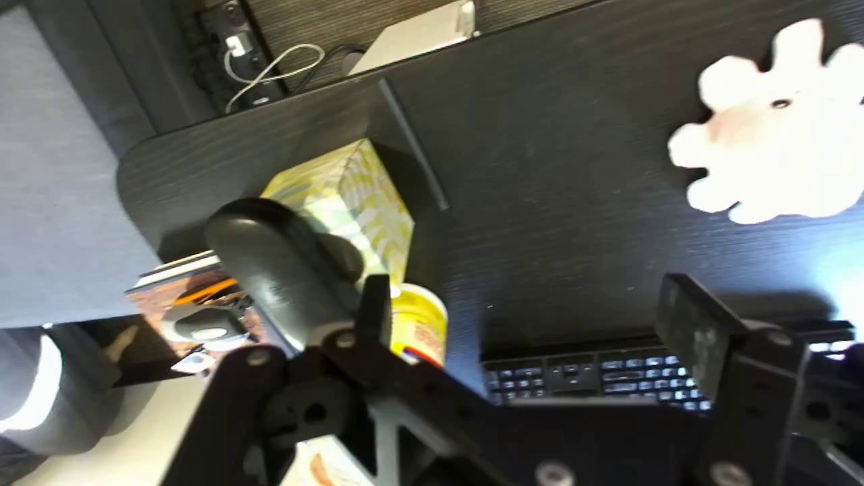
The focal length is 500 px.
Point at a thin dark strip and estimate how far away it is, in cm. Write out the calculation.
Pixel: (413, 146)
Endpoints: (382, 78), (446, 209)
Span in pixels = √((446 − 382)² + (209 − 78)²) = 146 px
Real span ≈ 15.1 cm
Distance = focal length × real span / span in pixels = 500 × 15.1 / 146 = 51.7 cm
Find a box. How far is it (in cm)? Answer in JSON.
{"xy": [377, 202], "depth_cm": 47.3}
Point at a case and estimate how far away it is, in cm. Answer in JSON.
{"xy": [276, 263], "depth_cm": 39.4}
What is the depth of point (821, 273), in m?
0.555
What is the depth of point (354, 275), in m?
0.440
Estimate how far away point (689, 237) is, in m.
0.543
